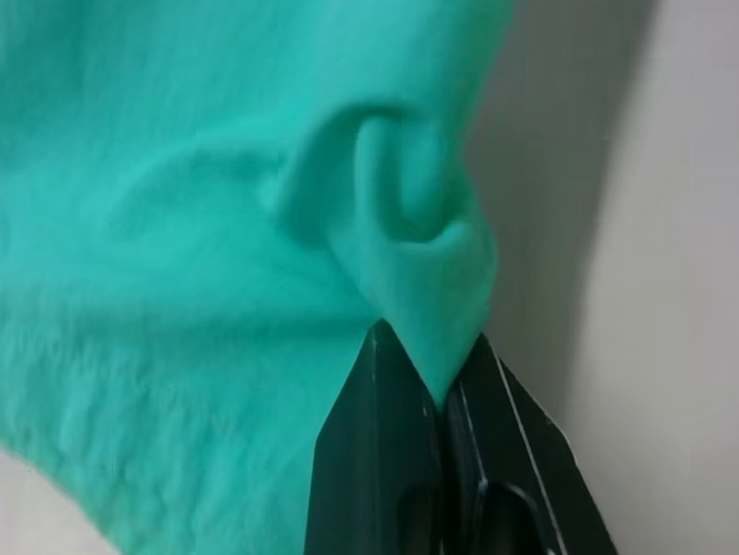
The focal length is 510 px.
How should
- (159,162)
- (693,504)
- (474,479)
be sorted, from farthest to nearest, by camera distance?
(159,162)
(693,504)
(474,479)

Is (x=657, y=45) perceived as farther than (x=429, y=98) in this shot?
Yes

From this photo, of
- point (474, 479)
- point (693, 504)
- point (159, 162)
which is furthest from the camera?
point (159, 162)

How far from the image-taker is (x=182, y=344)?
114mm

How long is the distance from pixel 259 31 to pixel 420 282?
0.08 metres

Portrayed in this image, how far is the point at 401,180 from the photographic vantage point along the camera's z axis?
0.07m

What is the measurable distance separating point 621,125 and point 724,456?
0.213 feet

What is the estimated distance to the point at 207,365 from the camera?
0.364ft

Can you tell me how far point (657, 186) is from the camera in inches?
3.94

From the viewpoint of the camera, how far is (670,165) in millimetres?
100

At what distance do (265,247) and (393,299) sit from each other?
0.142ft

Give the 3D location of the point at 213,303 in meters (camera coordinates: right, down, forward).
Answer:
(-0.033, 0.006, 0.108)

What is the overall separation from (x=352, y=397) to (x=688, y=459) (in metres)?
0.07

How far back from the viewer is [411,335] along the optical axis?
2.77 inches

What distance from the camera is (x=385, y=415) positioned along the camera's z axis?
0.209 feet

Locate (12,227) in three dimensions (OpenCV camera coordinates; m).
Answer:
(-0.113, -0.016, 0.157)

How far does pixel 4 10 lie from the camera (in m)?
0.14

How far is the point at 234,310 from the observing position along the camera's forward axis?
105 mm

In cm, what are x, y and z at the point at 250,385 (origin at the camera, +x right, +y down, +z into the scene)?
(-2.5, 2.3, 10.6)

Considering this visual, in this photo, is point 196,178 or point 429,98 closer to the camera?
point 429,98

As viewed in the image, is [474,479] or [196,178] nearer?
[474,479]

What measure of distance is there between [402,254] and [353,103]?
0.075ft

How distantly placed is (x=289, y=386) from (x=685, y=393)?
0.245 feet
